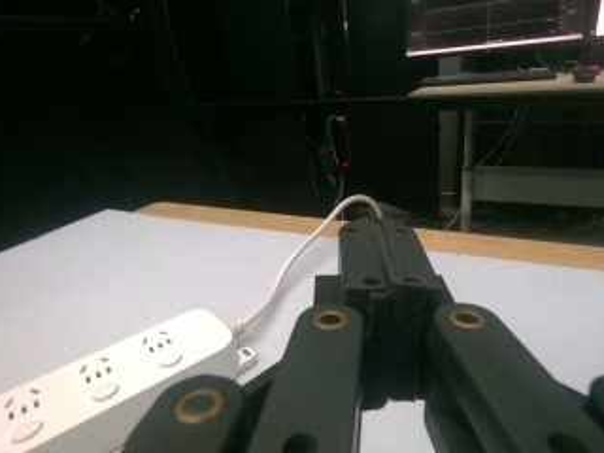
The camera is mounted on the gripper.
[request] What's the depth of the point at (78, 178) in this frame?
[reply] about 1.45 meters
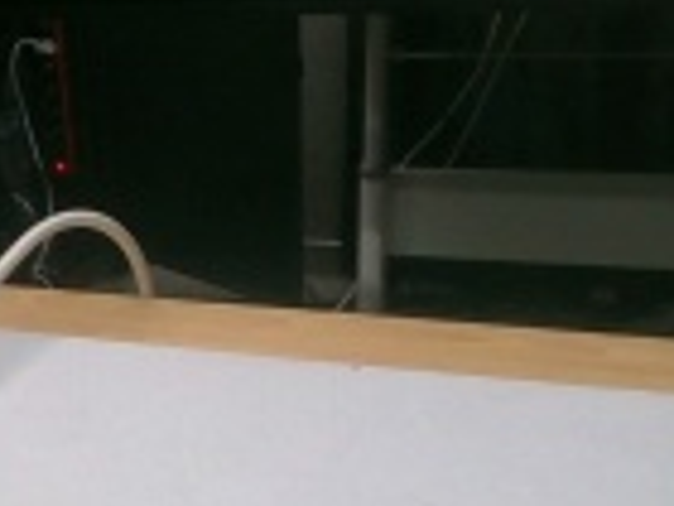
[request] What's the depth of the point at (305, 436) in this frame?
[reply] about 0.37 meters
